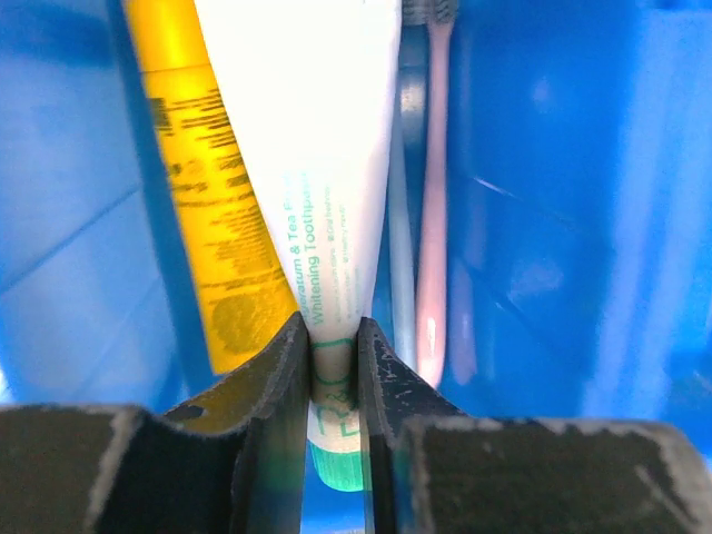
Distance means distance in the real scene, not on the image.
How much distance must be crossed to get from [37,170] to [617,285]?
148 mm

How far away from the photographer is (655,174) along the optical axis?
0.372ft

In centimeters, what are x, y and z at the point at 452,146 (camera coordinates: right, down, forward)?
(4.0, -5.0, 19.7)

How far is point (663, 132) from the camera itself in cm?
11.1

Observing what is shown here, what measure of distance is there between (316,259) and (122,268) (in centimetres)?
8.4

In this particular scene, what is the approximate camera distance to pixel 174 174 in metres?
0.170

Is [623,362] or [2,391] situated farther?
[623,362]

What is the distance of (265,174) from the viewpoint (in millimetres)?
116

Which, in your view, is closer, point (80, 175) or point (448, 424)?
point (448, 424)

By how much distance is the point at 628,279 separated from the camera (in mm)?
121

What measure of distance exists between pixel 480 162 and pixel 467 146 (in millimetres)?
12

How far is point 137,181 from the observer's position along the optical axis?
0.607ft

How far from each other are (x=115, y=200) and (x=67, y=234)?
0.117 feet

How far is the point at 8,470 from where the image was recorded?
0.032 metres

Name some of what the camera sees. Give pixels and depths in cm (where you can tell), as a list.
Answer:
- teal-green cap (339, 470)
- thin pale pink toothbrush (433, 223): 20.6 cm
- yellow-orange toothpaste tube (210, 223): 17.8 cm

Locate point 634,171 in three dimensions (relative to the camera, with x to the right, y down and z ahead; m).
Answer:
(0.066, -0.023, 0.113)

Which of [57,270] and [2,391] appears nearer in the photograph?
[2,391]

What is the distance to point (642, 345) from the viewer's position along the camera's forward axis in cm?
12.7
